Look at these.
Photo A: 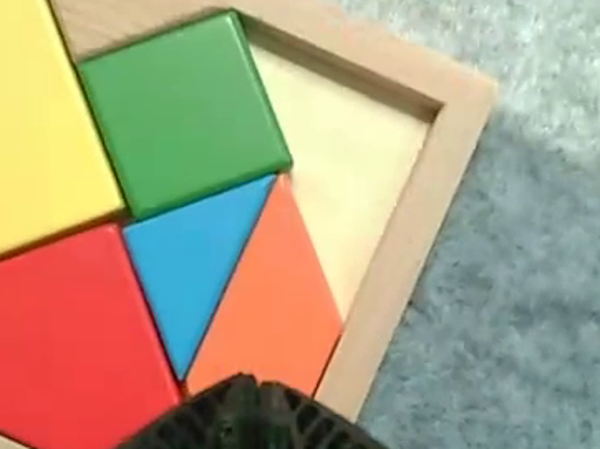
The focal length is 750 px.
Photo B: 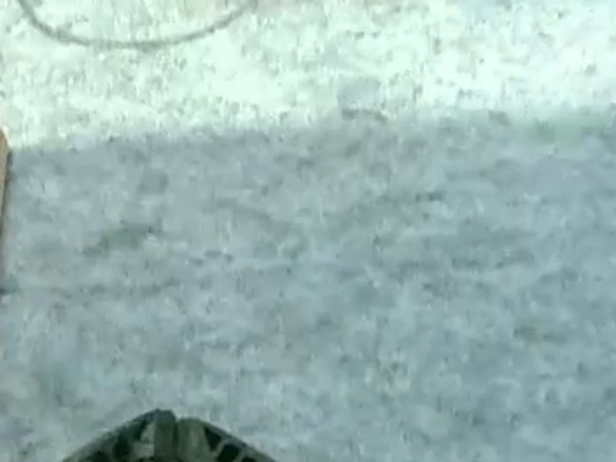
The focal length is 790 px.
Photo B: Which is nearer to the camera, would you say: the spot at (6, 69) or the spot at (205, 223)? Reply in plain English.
The spot at (205, 223) is nearer.
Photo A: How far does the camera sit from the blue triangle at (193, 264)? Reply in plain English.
Approximately 155 mm.
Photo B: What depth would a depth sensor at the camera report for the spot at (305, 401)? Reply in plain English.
It's about 180 mm away.
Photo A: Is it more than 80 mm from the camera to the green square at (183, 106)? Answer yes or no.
yes
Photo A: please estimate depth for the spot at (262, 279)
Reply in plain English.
The depth is 156 mm.
